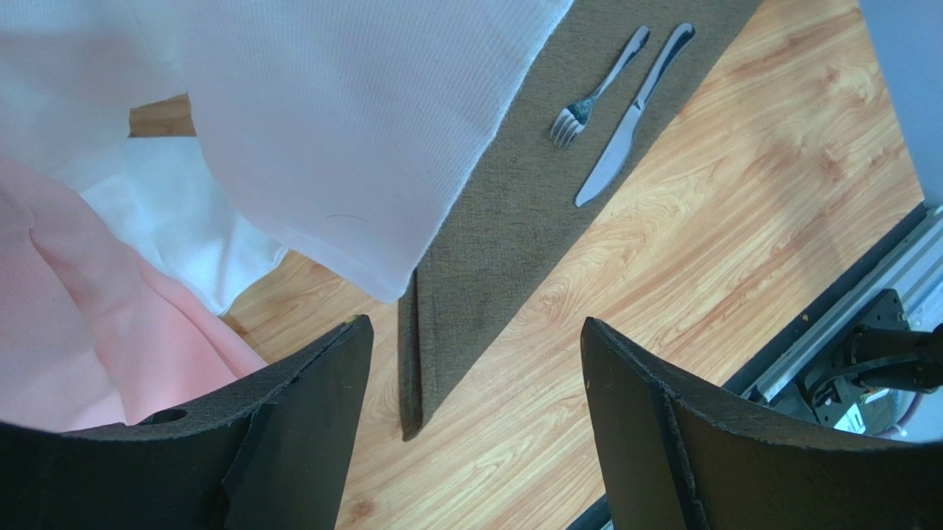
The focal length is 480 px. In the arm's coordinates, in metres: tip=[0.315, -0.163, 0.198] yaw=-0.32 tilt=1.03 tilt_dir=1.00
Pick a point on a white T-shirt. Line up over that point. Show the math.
White T-shirt: pixel (332, 122)
Going straight down, the gripper lands at: (371, 322)
Error right in the picture ≈ -0.047 m
Error up in the picture ≈ 0.048 m
Picture right, in the arm's axes = (cos(yaw), sin(yaw)) = (cos(-0.32), sin(-0.32)) = (0.949, -0.315)
Picture up, in the arm's axes = (-sin(yaw), cos(yaw)) = (0.315, 0.949)
Move = error right × picture right + error up × picture up = -0.047 × (0.949, -0.315) + 0.048 × (0.315, 0.949) = (-0.029, 0.060) m
Goal = tip + move = (0.315, -0.163) + (-0.029, 0.060) = (0.286, -0.103) m
Length of the move = √((-0.029)² + 0.060²) = 0.067 m
Lined up before moving (within 0.02 m)? 0.067 ≥ 0.02, so no
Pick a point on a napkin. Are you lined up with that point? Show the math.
Napkin: pixel (520, 210)
Going straight down, the gripper lands at: (371, 322)
Error right in the picture ≈ 0.111 m
Error up in the picture ≈ 0.086 m
Picture right, in the arm's axes = (cos(yaw), sin(yaw)) = (cos(-0.32), sin(-0.32)) = (0.949, -0.315)
Picture up, in the arm's axes = (-sin(yaw), cos(yaw)) = (0.315, 0.949)
Move = error right × picture right + error up × picture up = 0.111 × (0.949, -0.315) + 0.086 × (0.315, 0.949) = (0.132, 0.047) m
Goal = tip + move = (0.315, -0.163) + (0.132, 0.047) = (0.447, -0.116) m
Length of the move = √(0.132² + 0.047²) = 0.140 m
Lined up (within 0.02 m)? 0.140 ≥ 0.02, so no
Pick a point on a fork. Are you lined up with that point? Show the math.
Fork: pixel (597, 89)
Going straight down, the gripper lands at: (371, 322)
Error right in the picture ≈ 0.181 m
Error up in the picture ≈ 0.197 m
Picture right, in the arm's axes = (cos(yaw), sin(yaw)) = (cos(-0.32), sin(-0.32)) = (0.949, -0.315)
Picture up, in the arm's axes = (-sin(yaw), cos(yaw)) = (0.315, 0.949)
Move = error right × picture right + error up × picture up = 0.181 × (0.949, -0.315) + 0.197 × (0.315, 0.949) = (0.234, 0.130) m
Goal = tip + move = (0.315, -0.163) + (0.234, 0.130) = (0.549, -0.033) m
Length of the move = √(0.234² + 0.130²) = 0.268 m
Lined up (within 0.02 m)? 0.268 ≥ 0.02, so no
